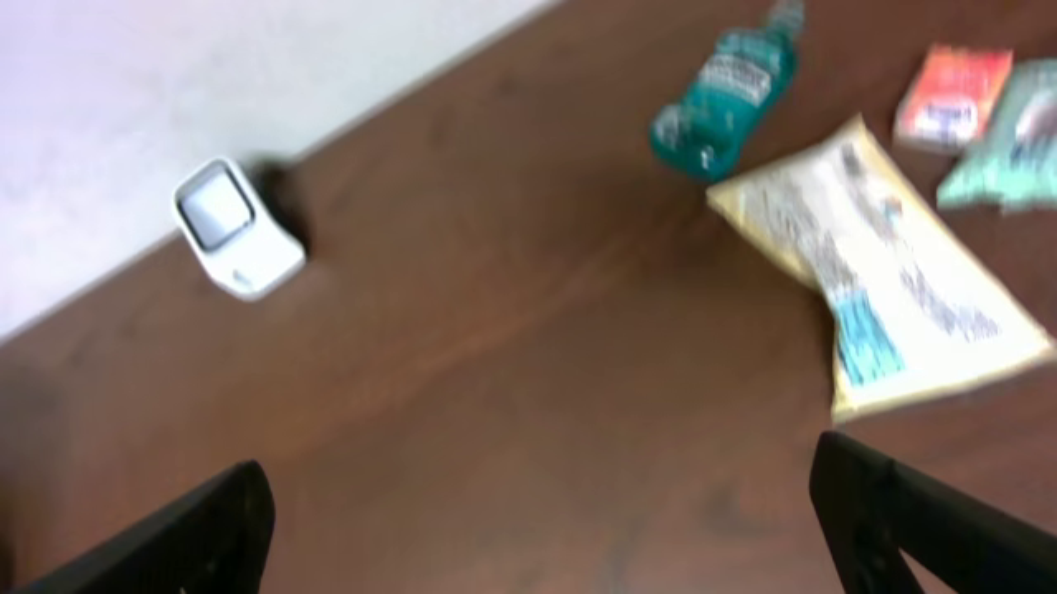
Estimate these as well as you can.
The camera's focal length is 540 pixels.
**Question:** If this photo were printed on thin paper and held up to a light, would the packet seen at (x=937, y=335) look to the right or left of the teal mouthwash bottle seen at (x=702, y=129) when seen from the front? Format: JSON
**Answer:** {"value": "right"}

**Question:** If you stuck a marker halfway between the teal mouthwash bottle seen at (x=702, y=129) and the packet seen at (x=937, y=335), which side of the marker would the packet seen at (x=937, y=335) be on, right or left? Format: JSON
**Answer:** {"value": "right"}

